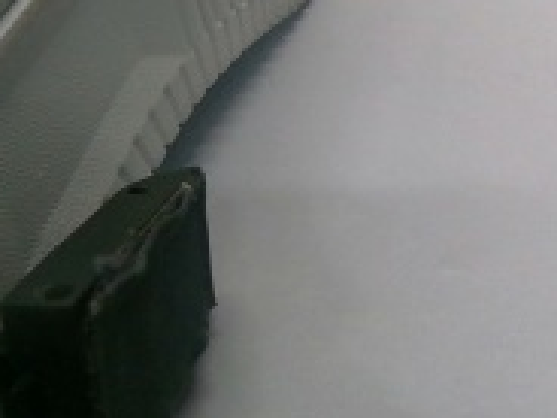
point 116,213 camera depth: 8.2 centimetres
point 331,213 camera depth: 12.3 centimetres
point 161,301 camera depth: 8.0 centimetres
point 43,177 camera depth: 9.2 centimetres
